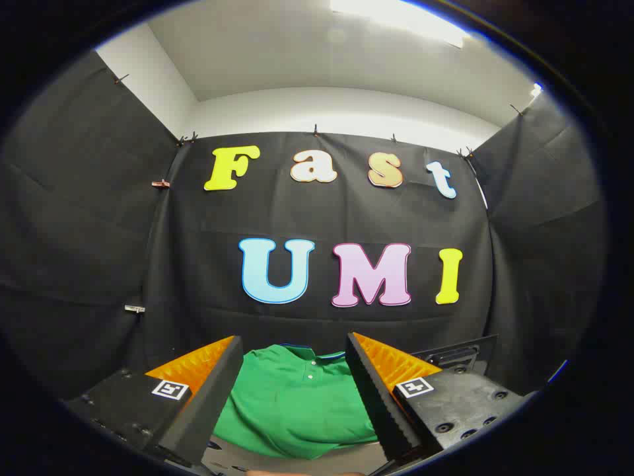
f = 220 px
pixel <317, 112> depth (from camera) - 146.9 centimeters
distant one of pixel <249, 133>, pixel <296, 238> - pixel <249, 133>
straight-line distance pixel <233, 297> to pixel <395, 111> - 205.7 centimeters
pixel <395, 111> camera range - 153.8 centimeters
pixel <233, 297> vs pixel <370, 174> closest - pixel <233, 297>
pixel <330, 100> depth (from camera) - 154.3 centimeters
